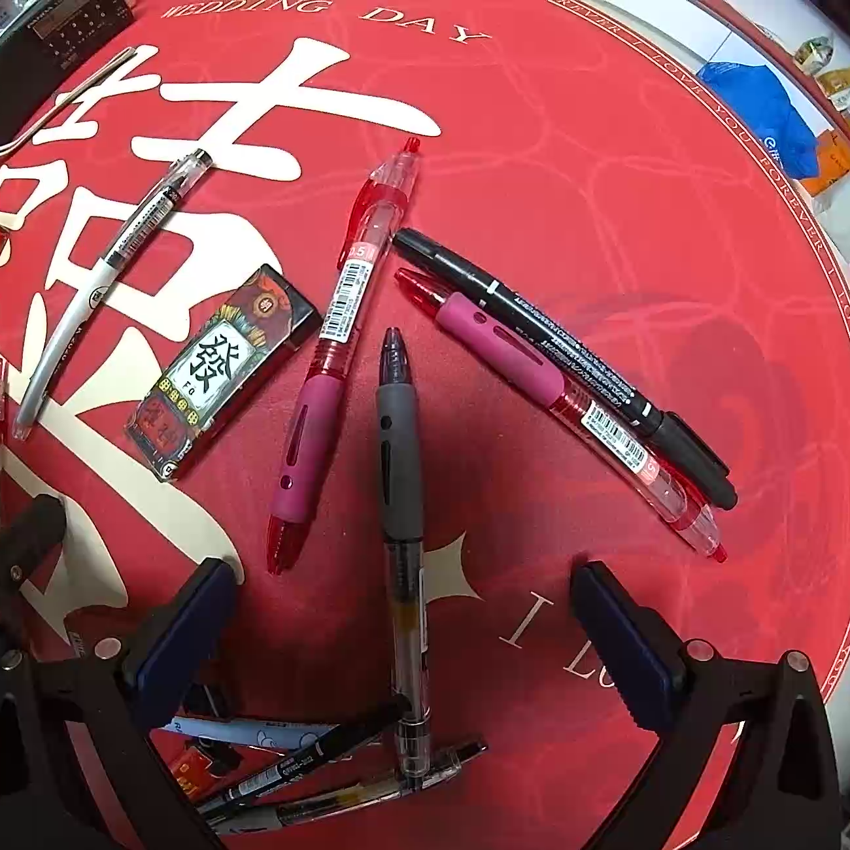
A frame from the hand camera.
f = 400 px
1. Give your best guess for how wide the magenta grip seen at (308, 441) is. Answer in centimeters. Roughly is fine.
Around 2 centimeters across.
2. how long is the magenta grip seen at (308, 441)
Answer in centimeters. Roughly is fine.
It measures roughly 7 centimeters.
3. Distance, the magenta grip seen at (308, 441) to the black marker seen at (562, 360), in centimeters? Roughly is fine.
About 13 centimeters, straight-line.
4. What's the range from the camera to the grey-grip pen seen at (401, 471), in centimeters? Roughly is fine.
18 centimeters.
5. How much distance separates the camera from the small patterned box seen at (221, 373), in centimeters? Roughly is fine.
I'd say 19 centimeters.
